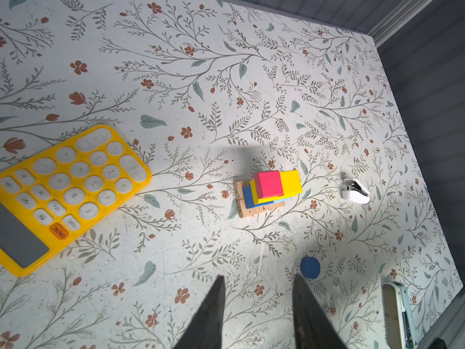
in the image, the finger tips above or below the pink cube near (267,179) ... below
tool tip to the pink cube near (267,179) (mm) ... 154
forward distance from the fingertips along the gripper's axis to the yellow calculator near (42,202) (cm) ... 10.1
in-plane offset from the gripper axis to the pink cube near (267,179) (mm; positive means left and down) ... [-13, 26]
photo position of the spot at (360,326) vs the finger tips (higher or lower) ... lower
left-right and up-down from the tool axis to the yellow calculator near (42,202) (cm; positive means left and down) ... [21.0, 2.1]
